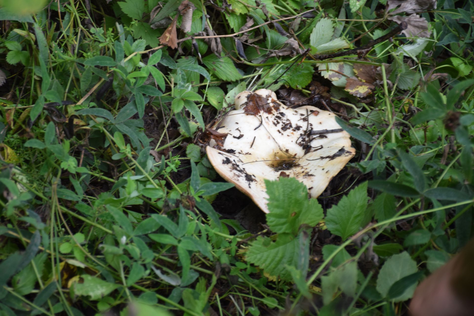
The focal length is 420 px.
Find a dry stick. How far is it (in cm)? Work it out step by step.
Pixel: (219, 36)
Edge pixels: (125, 58), (313, 10)
Apparent size = sqrt((313 - 125)^2 + (58 - 10)^2) = 194 px
Actual size: about 17.4 cm
Distance from the camera = focal length * actual size / apparent size = 420 * 17.4 / 194 = 37.7 cm
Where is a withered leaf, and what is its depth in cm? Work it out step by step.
Pixel: (413, 25)
Edge pixels: (388, 17), (431, 32)
Apparent size = sqrt((431 - 388)^2 + (32 - 17)^2) = 46 px
Actual size: about 4.6 cm
Distance from the camera = focal length * actual size / apparent size = 420 * 4.6 / 46 = 42.0 cm
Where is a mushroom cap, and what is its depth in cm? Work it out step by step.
Pixel: (277, 146)
Edge pixels: (210, 141), (354, 150)
Apparent size = sqrt((354 - 210)^2 + (150 - 141)^2) = 144 px
Actual size: about 12.7 cm
Distance from the camera = focal length * actual size / apparent size = 420 * 12.7 / 144 = 37.0 cm
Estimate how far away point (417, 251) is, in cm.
27.0
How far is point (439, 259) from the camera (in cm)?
25.1
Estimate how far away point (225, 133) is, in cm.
36.3
